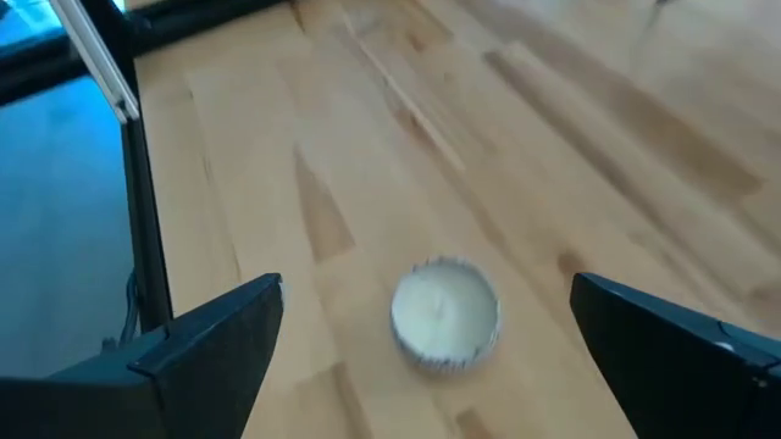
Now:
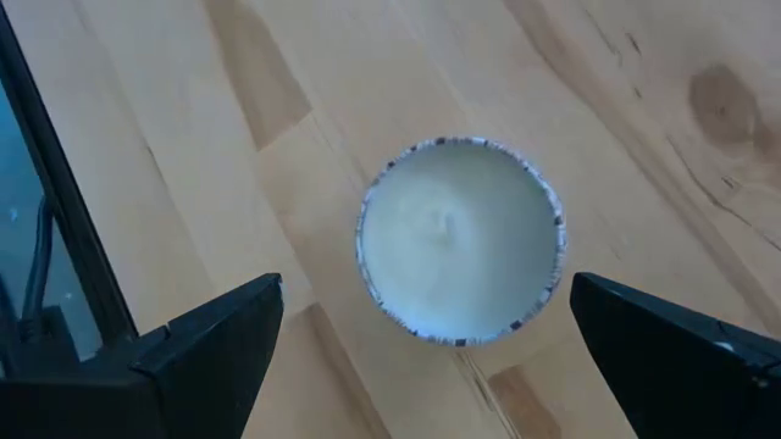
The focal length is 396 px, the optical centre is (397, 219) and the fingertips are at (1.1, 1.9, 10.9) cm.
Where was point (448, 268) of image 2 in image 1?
[439, 329]
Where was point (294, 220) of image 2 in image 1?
[334, 308]
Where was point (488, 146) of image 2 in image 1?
[465, 264]
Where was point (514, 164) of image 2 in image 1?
[477, 275]
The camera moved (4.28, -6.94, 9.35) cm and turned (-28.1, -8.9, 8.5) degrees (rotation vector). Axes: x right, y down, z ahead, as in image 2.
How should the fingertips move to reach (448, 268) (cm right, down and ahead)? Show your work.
Same point in image 1: (439, 329)
Lens distortion: small
Without the rotation = (439, 329) rotated by (28.1, 8.9, -8.5) degrees = (505, 119)
Shift in y = 119 − 268 = -149 px
Pixels from centre = 119 − 219 = -100 px
Depth = (focal length × move down − pixels from centre × move ahead) ÷ shift = (396 × (-6.94) − (-100) × 9.35) ÷ (-149) = (-2748.24 − (-935)) ÷ (-149) = -1813.24 ÷ (-149) = 12.2 cm
Right of the camera = (x − centre x) × depth ÷ focal length = (448 − 397) × 12.2 ÷ 396 = 1.6 cm
Down from the camera = (y − centre y) × depth ÷ focal length = (268 − 219) × 12.2 ÷ 396 = 1.5 cm
From the fingertips = (right, down, depth) − fingertips = (1.6, 1.5, 12.2) − (1.1, 1.9, 10.9) = (0.5, -0.4, 1.3) cm
Between the fingers? maybe
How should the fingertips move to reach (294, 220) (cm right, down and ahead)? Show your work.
Same point in image 1: (334, 308)
Lens distortion: small
Without the rotation = (334, 308) rotated by (28.1, 8.9, -8.5) degrees = (396, 114)
Shift in y = 114 − 220 = -106 px
Pixels from centre = 114 − 219 = -105 px
Depth = (focal length × move down − pixels from centre × move ahead) ÷ shift = (396 × (-6.94) − (-105) × 9.35) ÷ (-106) = (-2748.24 − (-981.75)) ÷ (-106) = -1766.49 ÷ (-106) = 16.7 cm
Right of the camera = (x − centre x) × depth ÷ focal length = (294 − 397) × 16.7 ÷ 396 = -4.3 cm
Down from the camera = (y − centre y) × depth ÷ focal length = (220 − 219) × 16.7 ÷ 396 = 0.0 cm
From the fingertips = (right, down, depth) − fingertips = (-4.3, 0.0, 16.7) − (1.1, 1.9, 10.9) = (-5.4, -1.9, 5.8) cm
Between the fingers? no
